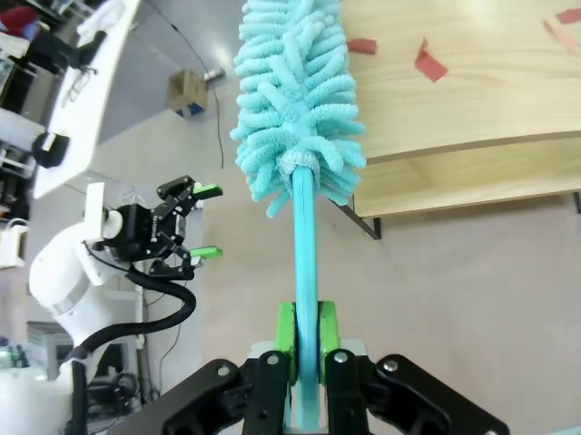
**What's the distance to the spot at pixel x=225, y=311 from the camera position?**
0.677 m

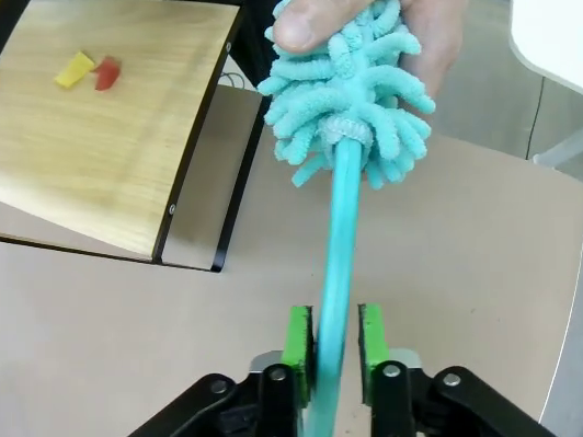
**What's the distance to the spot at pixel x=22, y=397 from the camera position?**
0.409 m

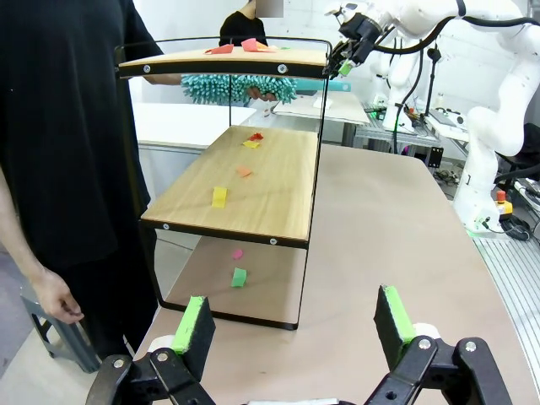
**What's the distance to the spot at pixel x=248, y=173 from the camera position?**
0.460 m

